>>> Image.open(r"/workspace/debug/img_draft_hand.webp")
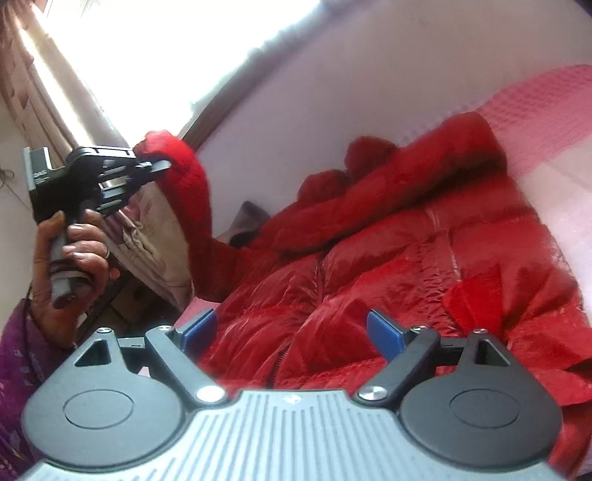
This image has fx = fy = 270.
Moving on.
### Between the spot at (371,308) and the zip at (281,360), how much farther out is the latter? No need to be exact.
41mm.

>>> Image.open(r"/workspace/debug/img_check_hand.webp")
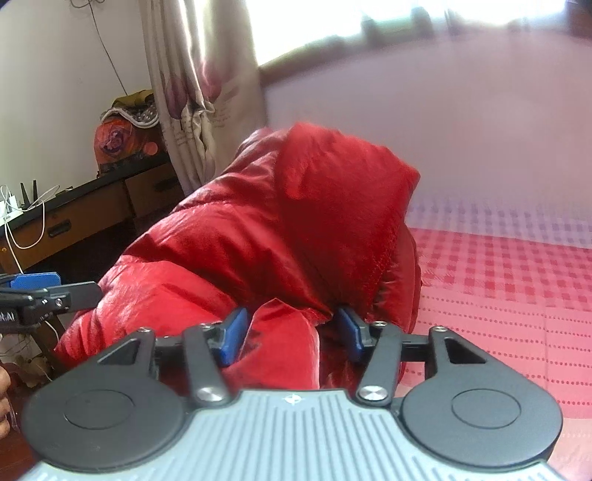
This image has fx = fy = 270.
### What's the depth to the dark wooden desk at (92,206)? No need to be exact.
783mm.

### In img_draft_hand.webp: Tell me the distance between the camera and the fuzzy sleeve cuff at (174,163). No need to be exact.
359mm.

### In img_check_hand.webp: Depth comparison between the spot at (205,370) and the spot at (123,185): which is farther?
The spot at (123,185).

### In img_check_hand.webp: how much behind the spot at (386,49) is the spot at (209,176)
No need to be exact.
278mm.

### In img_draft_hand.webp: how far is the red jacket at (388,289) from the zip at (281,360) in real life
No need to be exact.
111mm.

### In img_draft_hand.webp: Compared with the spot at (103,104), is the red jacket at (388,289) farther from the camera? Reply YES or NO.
NO.

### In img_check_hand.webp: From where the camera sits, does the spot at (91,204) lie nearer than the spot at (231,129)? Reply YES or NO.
NO.

